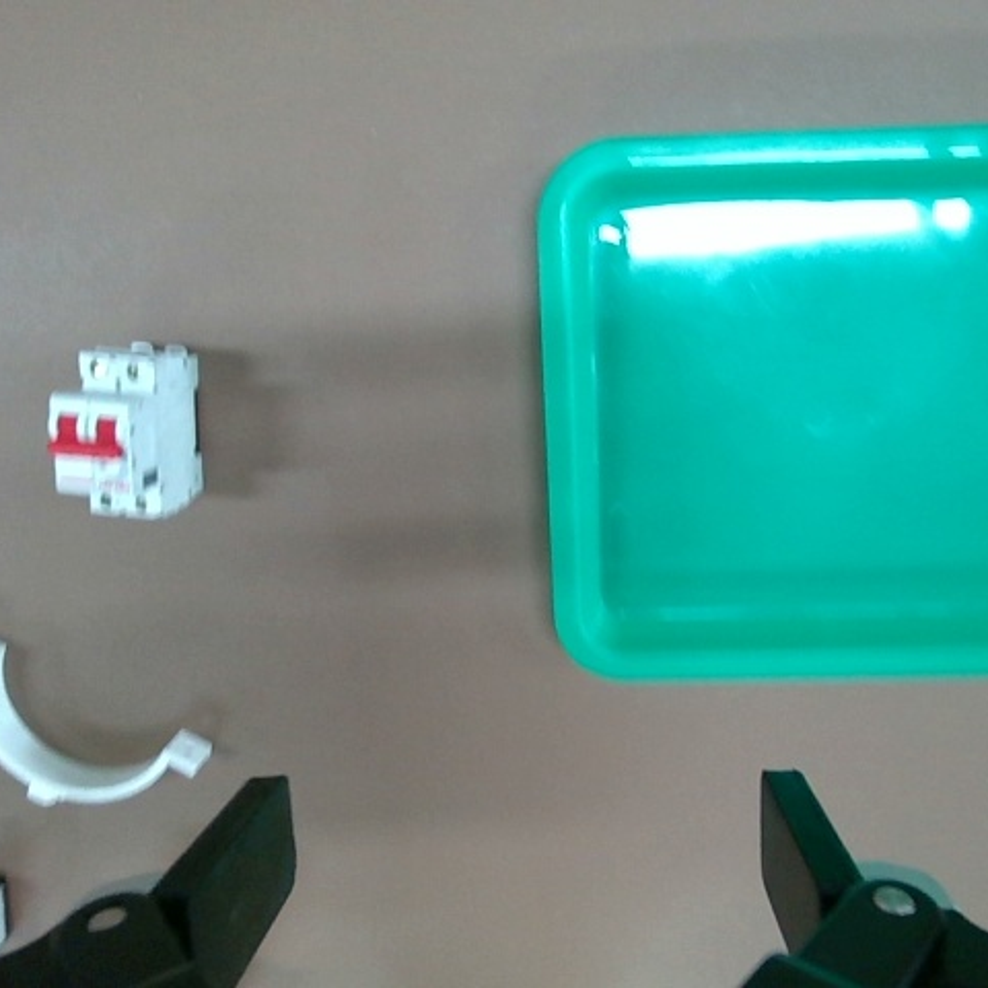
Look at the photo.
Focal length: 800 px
how far the green tray at column 888, row 390 from gripper fingers
In inches, please. A rough figure will do. -> 12 in
how far the breaker at column 124, row 437 from gripper fingers
In inches, please. A rough figure will do. -> 11 in
how far the white curved clip at column 54, row 777 from gripper fingers
In inches, please. A rough figure will do. -> 17 in
